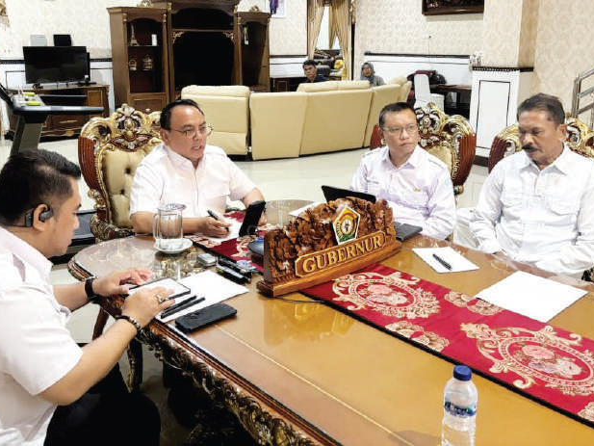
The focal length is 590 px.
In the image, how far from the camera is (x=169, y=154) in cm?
268

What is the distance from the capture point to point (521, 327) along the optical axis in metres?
1.50

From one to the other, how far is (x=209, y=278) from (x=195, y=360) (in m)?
0.48

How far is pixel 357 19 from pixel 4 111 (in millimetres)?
6829

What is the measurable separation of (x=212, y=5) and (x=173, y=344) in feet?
31.0

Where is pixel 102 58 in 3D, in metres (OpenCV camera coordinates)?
(-3.17, -2.68, 9.57)

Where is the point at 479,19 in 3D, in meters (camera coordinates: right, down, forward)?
(2.92, -3.24, 9.40)

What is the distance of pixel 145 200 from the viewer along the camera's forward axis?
251cm

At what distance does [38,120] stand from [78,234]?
926 millimetres

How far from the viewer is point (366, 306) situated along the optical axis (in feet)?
5.31

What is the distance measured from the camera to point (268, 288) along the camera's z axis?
1.70m

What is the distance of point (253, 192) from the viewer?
288 cm

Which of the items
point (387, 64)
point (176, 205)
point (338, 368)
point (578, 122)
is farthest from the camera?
point (387, 64)

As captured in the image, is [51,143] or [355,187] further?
[51,143]

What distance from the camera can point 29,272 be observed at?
1302 mm

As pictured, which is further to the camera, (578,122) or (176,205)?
(578,122)

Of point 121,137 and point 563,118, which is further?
point 121,137

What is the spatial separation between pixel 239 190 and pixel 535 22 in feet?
17.0

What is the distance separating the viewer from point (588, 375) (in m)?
1.27

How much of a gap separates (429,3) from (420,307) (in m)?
9.57

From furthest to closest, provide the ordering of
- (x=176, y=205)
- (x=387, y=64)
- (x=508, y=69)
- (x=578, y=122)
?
(x=387, y=64), (x=508, y=69), (x=578, y=122), (x=176, y=205)

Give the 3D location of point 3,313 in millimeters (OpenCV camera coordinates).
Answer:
(-591, 182, 1181)

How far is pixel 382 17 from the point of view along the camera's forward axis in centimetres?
1119
